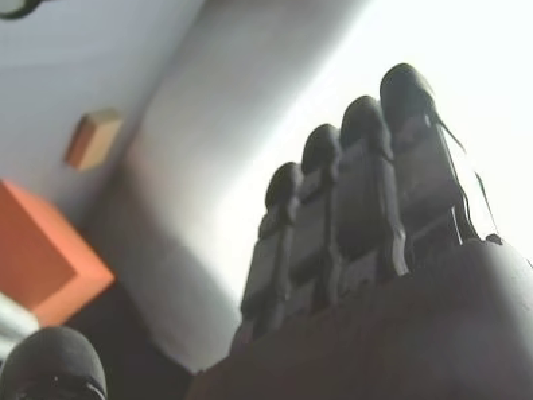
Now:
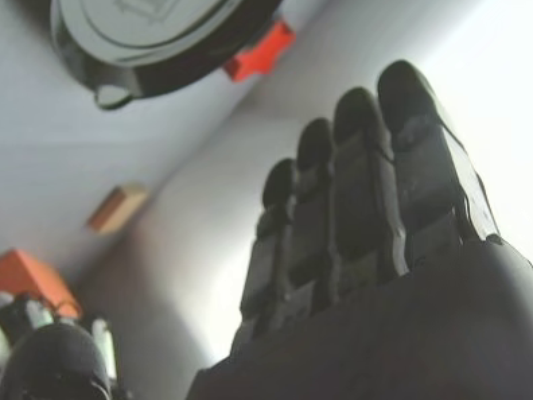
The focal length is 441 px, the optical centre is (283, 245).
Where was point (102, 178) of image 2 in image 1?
[67, 105]
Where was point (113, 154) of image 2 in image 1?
[62, 76]
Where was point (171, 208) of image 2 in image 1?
[159, 132]
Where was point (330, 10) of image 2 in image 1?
out of view
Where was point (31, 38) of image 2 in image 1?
out of view
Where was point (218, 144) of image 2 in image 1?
[196, 50]
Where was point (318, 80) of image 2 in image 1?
out of view
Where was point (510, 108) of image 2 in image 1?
out of view
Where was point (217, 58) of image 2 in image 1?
out of view
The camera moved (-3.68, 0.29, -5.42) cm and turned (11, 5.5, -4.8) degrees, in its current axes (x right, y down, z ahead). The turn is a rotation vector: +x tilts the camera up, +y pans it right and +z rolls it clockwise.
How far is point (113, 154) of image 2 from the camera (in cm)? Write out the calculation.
Match in image 1: (62, 76)
Lens distortion: small
Corrected for the turn = (62, 76) rotated by (-11, -5.5, 4.8) degrees = (33, 142)
Shift in x = 33 - 113 = -80 px
Pixels from centre = 33 - 283 = -250 px
Depth = (focal length × move right - pixels from centre × move ahead) / shift = (441 × (-3.68) - (-250) × (-5.42)) / (-80) = (-1622.88 - 1355) / (-80) = -2977.88 / (-80) = 37.2 cm
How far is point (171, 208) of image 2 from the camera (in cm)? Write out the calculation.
Match in image 1: (159, 132)
Lens distortion: small
Corrected for the turn = (159, 132) rotated by (-11, -5.5, 4.8) degrees = (123, 205)
Shift in x = 123 - 171 = -48 px
Pixels from centre = 123 - 283 = -160 px
Depth = (focal length × move right - pixels from centre × move ahead) / shift = (441 × (-3.68) - (-160) × (-5.42)) / (-48) = (-1622.88 - 867.2) / (-48) = -2490.08 / (-48) = 51.9 cm
